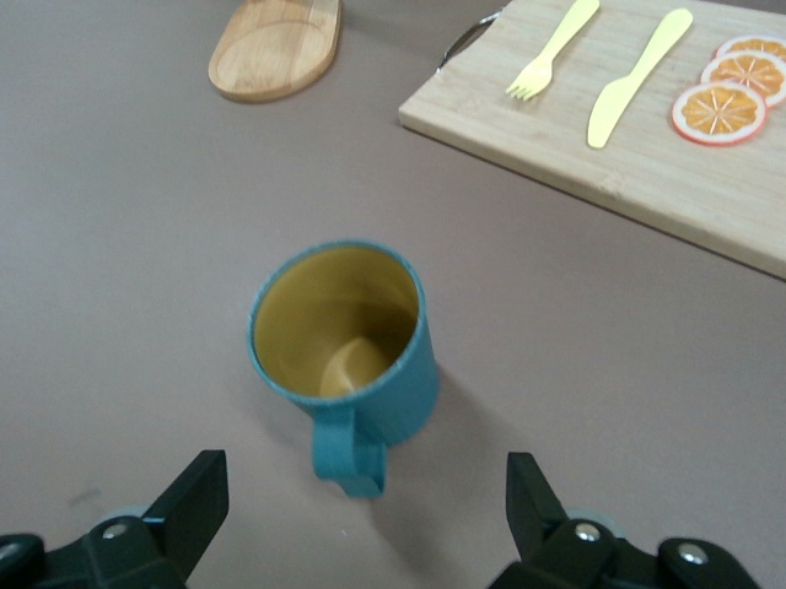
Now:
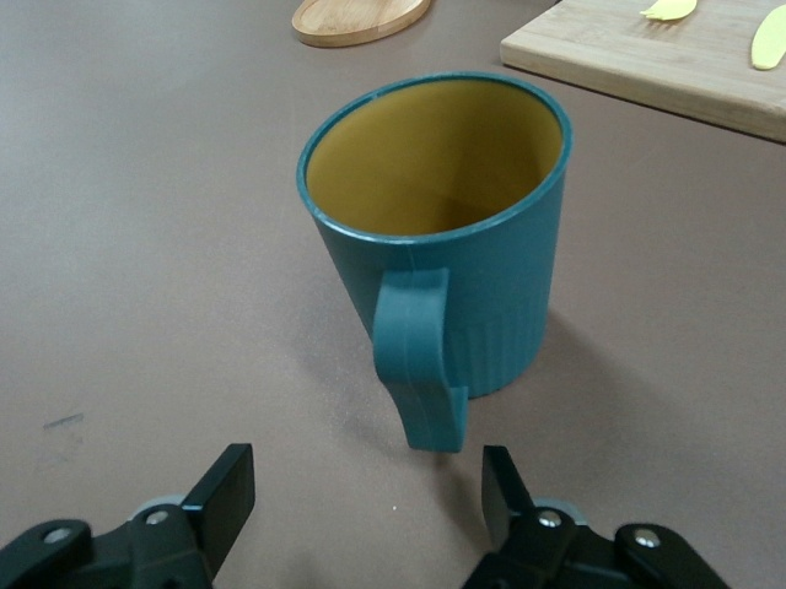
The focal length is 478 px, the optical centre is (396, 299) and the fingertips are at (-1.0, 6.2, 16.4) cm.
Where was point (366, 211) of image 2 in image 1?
[299, 332]
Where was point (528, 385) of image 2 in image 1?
[429, 430]
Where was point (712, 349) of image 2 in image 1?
[554, 396]
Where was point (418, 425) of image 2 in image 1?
[350, 489]
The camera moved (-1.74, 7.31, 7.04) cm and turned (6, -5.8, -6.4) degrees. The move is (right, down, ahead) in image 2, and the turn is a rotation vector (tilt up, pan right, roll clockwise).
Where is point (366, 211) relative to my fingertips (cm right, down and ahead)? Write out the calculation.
In image 1: (299, 332)
Lens distortion: small
Corrected for the turn = (299, 332) rotated by (-6, 5.8, 6.4) degrees = (342, 374)
Parallax in y = 374 - 211 = 163 px
Pixels from centre = 374 - 299 = 75 px
Depth = (focal length * move down - pixels from centre * move ahead) / parallax = (478 * 7.31 - 75 * 7.04) / 163 = (3494.18 - 528) / 163 = 2966.18 / 163 = 18.2 cm
Right of the camera = (x - centre x) * depth / focal length = (366 - 396) * 18.2 / 478 = -1.1 cm
Down from the camera = (y - centre y) * depth / focal length = (211 - 299) * 18.2 / 478 = -3.4 cm
From the fingertips = (right, down, depth) - fingertips = (-1.1, -3.4, 18.2) - (-1.0, 6.2, 16.4) = (-0.1, -9.6, 1.8) cm
If I closed now, would that point be between the fingertips? no
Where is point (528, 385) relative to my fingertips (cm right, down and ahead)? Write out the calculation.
In image 1: (429, 430)
Lens distortion: small
Corrected for the turn = (429, 430) rotated by (-6, 5.8, 6.4) degrees = (462, 493)
Parallax in y = 493 - 385 = 108 px
Pixels from centre = 493 - 299 = 194 px
Depth = (focal length * move down - pixels from centre * move ahead) / parallax = (478 * 7.31 - 194 * 7.04) / 108 = (3494.18 - 1365.76) / 108 = 2128.42 / 108 = 19.7 cm
Right of the camera = (x - centre x) * depth / focal length = (528 - 396) * 19.7 / 478 = 5.4 cm
Down from the camera = (y - centre y) * depth / focal length = (385 - 299) * 19.7 / 478 = 3.5 cm
From the fingertips = (right, down, depth) - fingertips = (5.4, 3.5, 19.7) - (-1.0, 6.2, 16.4) = (6.4, -2.7, 3.3) cm
If I closed now, would that point be between the fingertips? no
